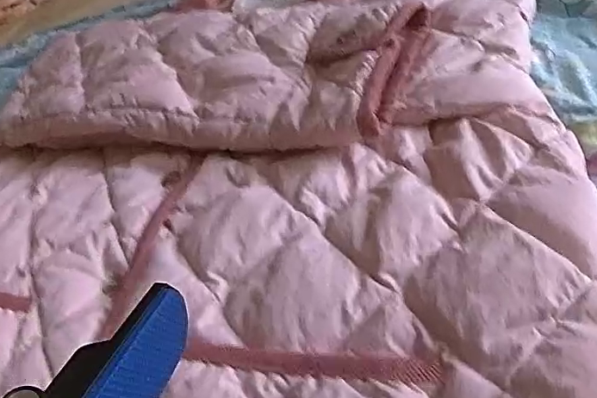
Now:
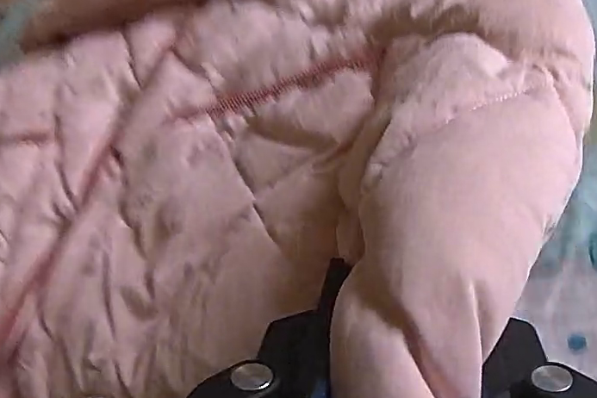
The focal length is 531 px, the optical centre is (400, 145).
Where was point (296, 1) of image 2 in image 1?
[307, 194]
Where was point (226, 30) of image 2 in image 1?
[228, 220]
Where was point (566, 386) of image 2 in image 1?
on the gripper
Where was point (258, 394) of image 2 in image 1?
on the gripper
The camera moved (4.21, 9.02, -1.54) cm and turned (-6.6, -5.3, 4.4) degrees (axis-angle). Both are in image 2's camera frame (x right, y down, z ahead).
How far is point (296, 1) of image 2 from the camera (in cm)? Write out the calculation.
Same point in image 1: (307, 194)
Lens distortion: too large to triangulate
Depth ≈ 33.7 cm
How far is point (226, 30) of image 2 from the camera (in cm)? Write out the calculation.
Same point in image 1: (228, 220)
Lens distortion: too large to triangulate
Depth ≈ 33.0 cm
